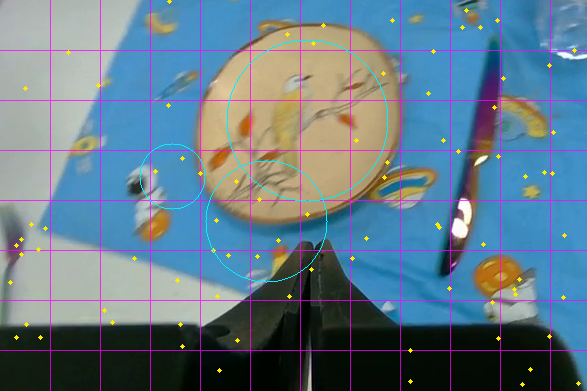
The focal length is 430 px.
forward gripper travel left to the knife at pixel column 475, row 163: 0.159 meters
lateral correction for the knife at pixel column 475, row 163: right: 0.122 meters
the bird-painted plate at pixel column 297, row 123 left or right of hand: left
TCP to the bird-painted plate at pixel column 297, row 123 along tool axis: 0.225 meters
